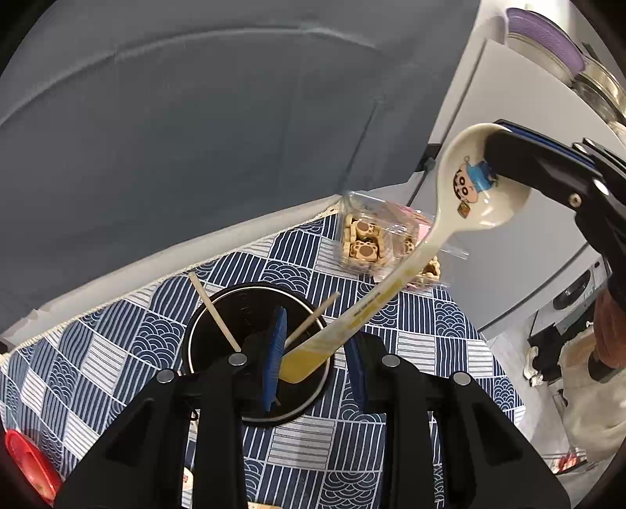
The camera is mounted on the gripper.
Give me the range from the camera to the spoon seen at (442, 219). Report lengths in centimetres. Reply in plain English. Looking through the camera, the spoon seen at (442, 219) is about 8.0 centimetres away.
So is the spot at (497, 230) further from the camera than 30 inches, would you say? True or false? False.
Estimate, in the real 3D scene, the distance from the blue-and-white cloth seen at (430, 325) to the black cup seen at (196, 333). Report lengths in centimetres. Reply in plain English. The vector from the blue-and-white cloth seen at (430, 325) to the black cup seen at (196, 333) has a length of 35.7 centimetres.
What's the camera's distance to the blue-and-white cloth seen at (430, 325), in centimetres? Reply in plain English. The distance between the lens and the blue-and-white cloth seen at (430, 325) is 35.9 centimetres.
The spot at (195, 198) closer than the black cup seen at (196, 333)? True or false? False.
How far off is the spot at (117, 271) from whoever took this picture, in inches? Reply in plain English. From the viewpoint of this photo, the spot at (117, 271) is 12.0 inches away.
